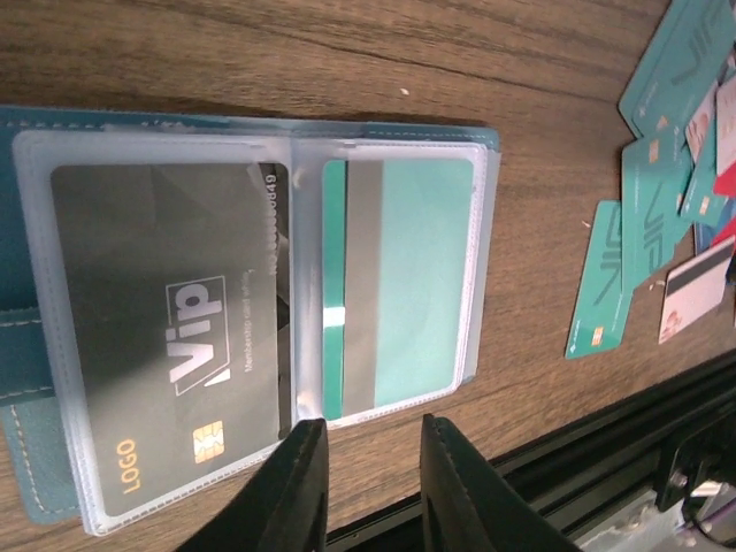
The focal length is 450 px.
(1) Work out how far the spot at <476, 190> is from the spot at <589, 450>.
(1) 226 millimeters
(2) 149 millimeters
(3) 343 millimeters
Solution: (1) 226 millimeters
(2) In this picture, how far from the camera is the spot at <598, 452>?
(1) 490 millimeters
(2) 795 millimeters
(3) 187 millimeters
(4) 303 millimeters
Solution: (4) 303 millimeters
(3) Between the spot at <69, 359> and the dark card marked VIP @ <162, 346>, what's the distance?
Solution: 19 millimeters.
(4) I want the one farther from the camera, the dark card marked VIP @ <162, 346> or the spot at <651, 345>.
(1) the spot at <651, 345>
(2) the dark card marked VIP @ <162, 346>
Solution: (1) the spot at <651, 345>
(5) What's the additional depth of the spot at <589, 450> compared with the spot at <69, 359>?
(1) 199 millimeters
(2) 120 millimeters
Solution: (1) 199 millimeters
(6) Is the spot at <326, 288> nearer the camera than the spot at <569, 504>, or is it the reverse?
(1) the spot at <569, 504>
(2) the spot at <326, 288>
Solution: (2) the spot at <326, 288>
